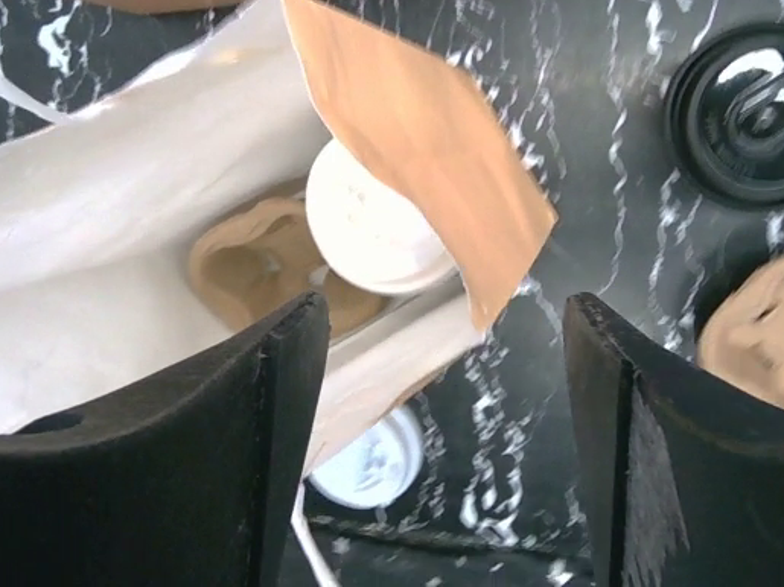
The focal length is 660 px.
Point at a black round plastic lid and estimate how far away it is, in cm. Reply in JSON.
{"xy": [763, 93], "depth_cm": 28.8}
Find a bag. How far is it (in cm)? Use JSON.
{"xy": [25, 268], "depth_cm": 28.0}
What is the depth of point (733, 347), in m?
0.40
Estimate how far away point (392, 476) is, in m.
0.47
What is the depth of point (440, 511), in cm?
48.3
